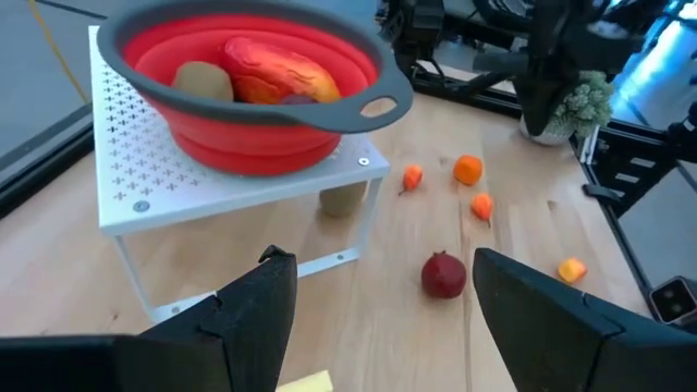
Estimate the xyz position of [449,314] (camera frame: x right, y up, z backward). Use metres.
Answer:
(0.102, -0.120, -0.367)

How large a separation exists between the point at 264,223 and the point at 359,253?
0.117 m

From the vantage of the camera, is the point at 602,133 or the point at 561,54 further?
the point at 602,133

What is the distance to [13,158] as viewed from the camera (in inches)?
59.64

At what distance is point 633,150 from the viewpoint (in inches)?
28.18

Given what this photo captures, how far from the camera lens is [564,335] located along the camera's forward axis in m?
0.067

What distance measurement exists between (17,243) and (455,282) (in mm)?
435

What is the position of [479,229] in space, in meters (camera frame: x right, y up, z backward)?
(0.171, -0.040, -0.468)

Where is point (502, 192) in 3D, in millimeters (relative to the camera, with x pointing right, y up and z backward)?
(230, 11, -534)

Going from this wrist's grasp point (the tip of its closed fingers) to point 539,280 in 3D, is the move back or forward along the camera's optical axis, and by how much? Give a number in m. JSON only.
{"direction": "back", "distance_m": 0.028}

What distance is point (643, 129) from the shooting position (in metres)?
0.741

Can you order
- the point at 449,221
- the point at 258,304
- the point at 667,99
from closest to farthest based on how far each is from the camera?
the point at 258,304, the point at 449,221, the point at 667,99

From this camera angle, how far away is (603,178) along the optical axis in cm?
75.6

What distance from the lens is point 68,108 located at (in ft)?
5.950

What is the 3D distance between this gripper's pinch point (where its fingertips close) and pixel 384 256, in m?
0.303

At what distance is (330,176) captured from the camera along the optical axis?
0.283 m

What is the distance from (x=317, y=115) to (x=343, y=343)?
224mm

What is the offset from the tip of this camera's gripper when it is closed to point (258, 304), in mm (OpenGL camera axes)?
(-30, -3, 36)

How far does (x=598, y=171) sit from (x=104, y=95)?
87.2 cm

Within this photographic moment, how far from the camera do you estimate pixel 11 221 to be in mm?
358

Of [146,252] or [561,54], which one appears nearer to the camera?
[146,252]

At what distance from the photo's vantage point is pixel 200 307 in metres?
0.069

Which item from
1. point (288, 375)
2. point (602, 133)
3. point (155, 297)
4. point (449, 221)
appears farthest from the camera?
point (602, 133)

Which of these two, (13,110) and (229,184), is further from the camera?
(13,110)

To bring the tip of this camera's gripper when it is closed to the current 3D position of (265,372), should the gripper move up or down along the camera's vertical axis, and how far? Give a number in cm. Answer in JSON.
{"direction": "down", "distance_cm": 2.0}

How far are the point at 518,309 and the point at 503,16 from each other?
1.071 metres

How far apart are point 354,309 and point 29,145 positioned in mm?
1951
